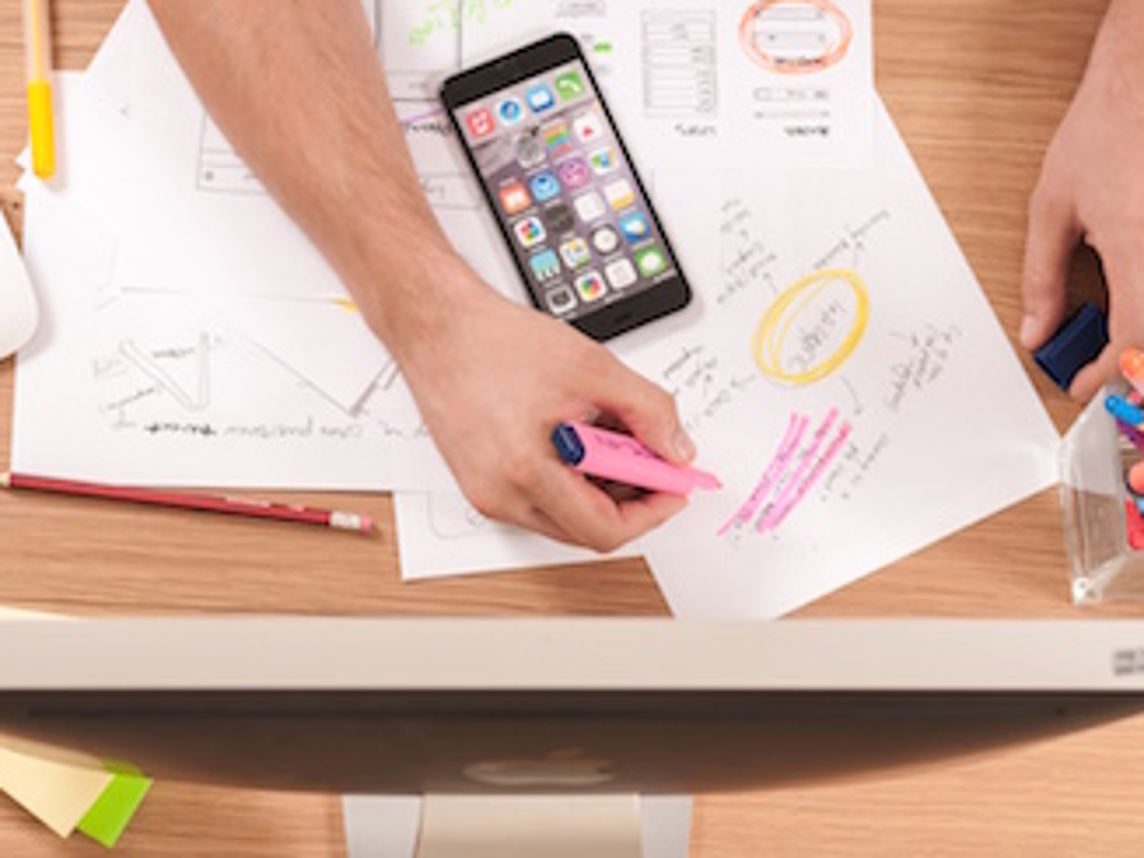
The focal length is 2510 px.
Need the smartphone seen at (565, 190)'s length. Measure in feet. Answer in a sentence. The estimated length of the smartphone seen at (565, 190) is 0.5 ft.
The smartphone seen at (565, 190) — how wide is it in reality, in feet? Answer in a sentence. The real-world width of the smartphone seen at (565, 190) is close to 0.2 ft.
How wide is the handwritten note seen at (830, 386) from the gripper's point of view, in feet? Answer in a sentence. The span of the handwritten note seen at (830, 386) from edge to edge is 0.6 ft.
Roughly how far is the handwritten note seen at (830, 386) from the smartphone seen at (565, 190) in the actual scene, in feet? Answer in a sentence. The smartphone seen at (565, 190) lies at a distance from the handwritten note seen at (830, 386) of about 0.5 ft.
